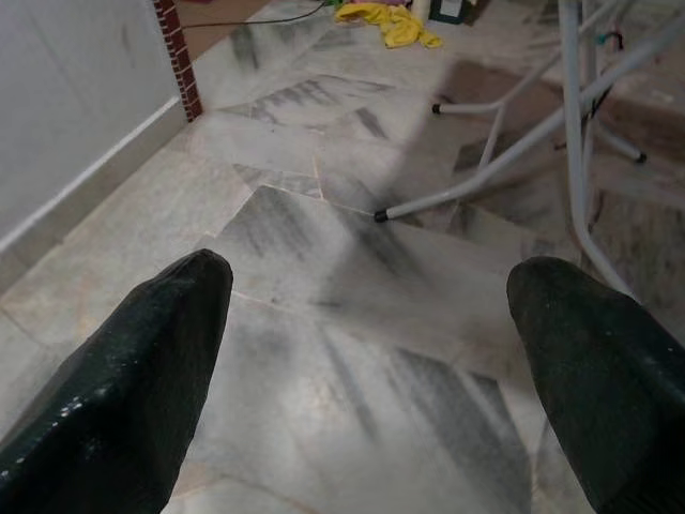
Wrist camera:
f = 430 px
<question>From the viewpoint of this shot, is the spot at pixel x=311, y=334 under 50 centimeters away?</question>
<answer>nope</answer>
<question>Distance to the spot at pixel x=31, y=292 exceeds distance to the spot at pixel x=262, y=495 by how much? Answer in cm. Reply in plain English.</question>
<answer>Estimated 20.5 centimeters.</answer>
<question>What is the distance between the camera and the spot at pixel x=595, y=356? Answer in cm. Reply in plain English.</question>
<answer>6.9 centimeters from the camera.</answer>
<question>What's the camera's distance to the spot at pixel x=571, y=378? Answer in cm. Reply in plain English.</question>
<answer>That's 7.6 centimeters.</answer>
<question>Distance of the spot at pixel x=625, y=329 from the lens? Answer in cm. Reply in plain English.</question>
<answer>Somewhere near 6.7 centimeters.</answer>
